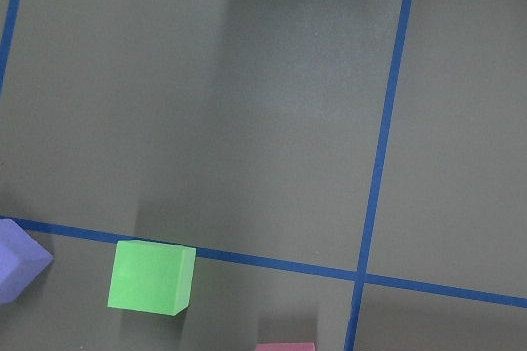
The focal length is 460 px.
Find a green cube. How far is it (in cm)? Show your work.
Pixel: (152, 276)
Opposite edges: (113, 272), (191, 282)
Size in pixels = sqrt((191 - 113)^2 + (282 - 272)^2) = 79 px
Physical size: about 7.1 cm
Distance = focal length * physical size / size in pixels = 460 * 7.1 / 79 = 41.3 cm
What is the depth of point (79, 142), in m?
0.473
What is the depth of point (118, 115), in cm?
47.6
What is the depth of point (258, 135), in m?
0.484
